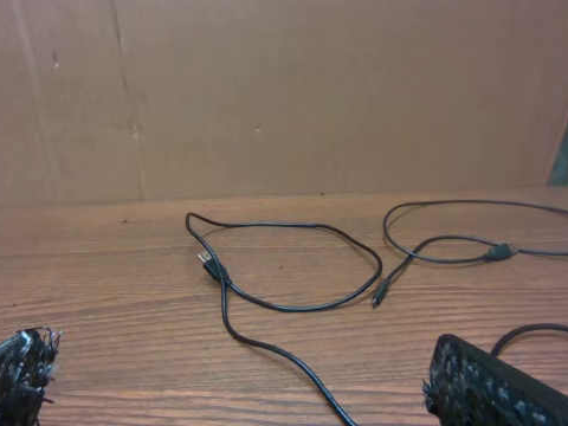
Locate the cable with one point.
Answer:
[279,305]

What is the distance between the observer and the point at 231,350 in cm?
33.7

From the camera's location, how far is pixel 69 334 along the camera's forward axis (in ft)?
1.145

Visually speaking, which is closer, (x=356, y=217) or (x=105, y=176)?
(x=356, y=217)

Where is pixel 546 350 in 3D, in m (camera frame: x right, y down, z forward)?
(0.220, 0.116, 0.345)

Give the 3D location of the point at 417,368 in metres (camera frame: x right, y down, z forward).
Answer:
(0.108, 0.127, 0.324)

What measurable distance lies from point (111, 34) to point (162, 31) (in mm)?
74

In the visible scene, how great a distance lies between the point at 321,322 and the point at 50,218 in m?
0.459

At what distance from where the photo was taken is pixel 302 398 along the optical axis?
0.297 metres

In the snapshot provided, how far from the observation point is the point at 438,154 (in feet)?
2.088

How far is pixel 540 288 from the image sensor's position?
1.381 feet

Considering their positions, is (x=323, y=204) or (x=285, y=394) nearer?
(x=285, y=394)

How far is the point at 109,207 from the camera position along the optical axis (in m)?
0.606

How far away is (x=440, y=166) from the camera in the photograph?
0.646 metres

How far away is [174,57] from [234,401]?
464 millimetres

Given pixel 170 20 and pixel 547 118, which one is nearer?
pixel 170 20

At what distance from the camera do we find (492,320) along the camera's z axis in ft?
1.240

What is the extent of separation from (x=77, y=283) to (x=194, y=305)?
15.0cm
